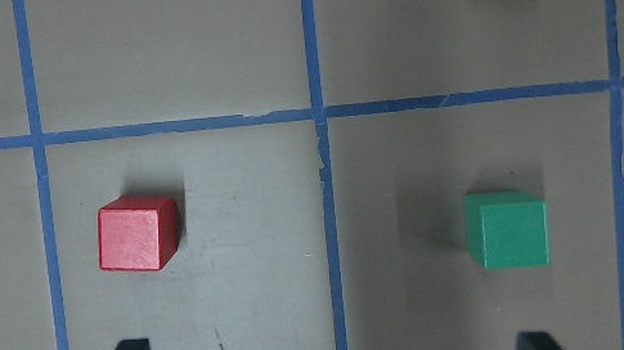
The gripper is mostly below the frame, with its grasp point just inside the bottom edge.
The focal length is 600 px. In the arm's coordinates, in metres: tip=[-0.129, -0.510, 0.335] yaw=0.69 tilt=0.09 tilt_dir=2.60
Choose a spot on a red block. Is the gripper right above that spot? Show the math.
Red block: pixel (138, 225)
Where the gripper would land: (313, 192)
Offset right in the picture ≈ -0.134 m
Offset up in the picture ≈ -0.018 m
Picture right, in the arm's axes = (cos(yaw), sin(yaw)) = (cos(0.69), sin(0.69)) = (0.771, 0.637)
Picture up, in the arm's axes = (-sin(yaw), cos(yaw)) = (-0.637, 0.771)
Move = offset right * picture right + offset up * picture up = -0.134 * (0.771, 0.637) + (-0.018) * (-0.637, 0.771) = (-0.092, -0.099) m
Goal = tip + move = (-0.129, -0.510) + (-0.092, -0.099) = (-0.221, -0.609) m
Distance to move = sqrt((-0.092)^2 + (-0.099)^2) = 0.135 m
Lined up (within 0.02 m)? 0.135 >= 0.02, so no
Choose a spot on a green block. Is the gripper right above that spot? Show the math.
Green block: pixel (506, 229)
Where the gripper would land: (313, 192)
Offset right in the picture ≈ 0.142 m
Offset up in the picture ≈ -0.024 m
Picture right, in the arm's axes = (cos(yaw), sin(yaw)) = (cos(0.69), sin(0.69)) = (0.771, 0.637)
Picture up, in the arm's axes = (-sin(yaw), cos(yaw)) = (-0.637, 0.771)
Move = offset right * picture right + offset up * picture up = 0.142 * (0.771, 0.637) + (-0.024) * (-0.637, 0.771) = (0.125, 0.072) m
Goal = tip + move = (-0.129, -0.510) + (0.125, 0.072) = (-0.004, -0.438) m
Distance to move = sqrt(0.125^2 + 0.072^2) = 0.144 m
Lined up (within 0.02 m)? 0.144 >= 0.02, so no
